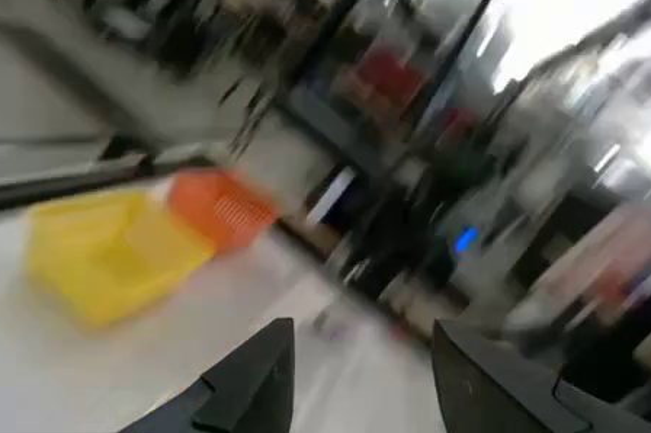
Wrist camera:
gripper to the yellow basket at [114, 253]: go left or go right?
Left.
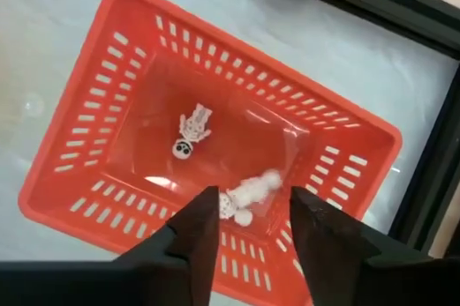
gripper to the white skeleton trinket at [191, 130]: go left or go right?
Left.
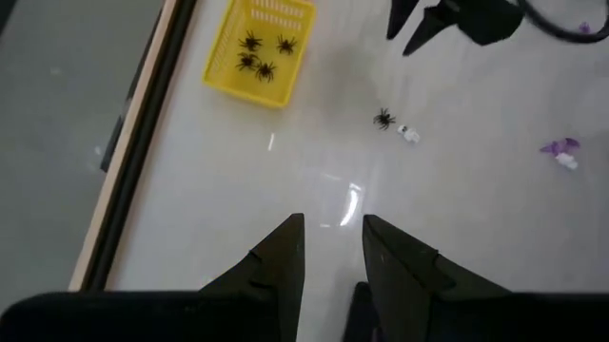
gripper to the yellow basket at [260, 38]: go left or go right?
Left.
